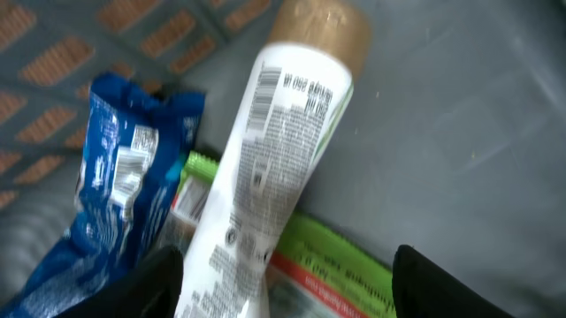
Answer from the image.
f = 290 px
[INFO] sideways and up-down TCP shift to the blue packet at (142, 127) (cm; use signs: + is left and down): 6.8, -2.5
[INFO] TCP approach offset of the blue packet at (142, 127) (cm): 6.1
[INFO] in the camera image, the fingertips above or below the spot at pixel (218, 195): below
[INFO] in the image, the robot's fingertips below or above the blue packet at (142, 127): below
